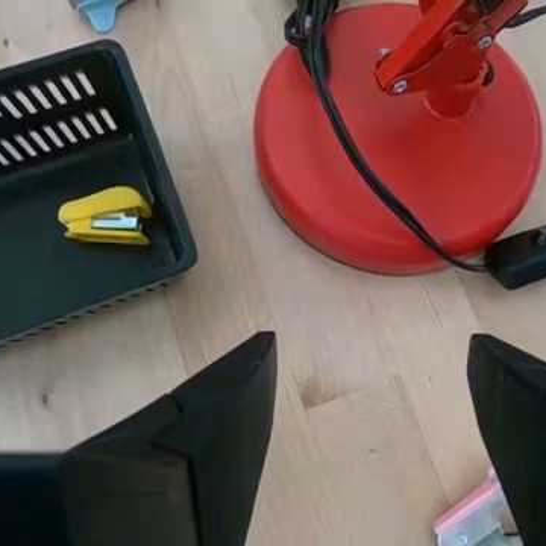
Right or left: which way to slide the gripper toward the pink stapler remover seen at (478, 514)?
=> Right
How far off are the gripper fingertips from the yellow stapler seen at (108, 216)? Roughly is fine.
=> Approx. 17 centimetres
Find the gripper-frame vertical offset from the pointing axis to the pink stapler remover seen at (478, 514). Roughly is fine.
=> 12 centimetres down
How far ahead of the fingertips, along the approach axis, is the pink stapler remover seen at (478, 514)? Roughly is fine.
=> Approx. 7 centimetres
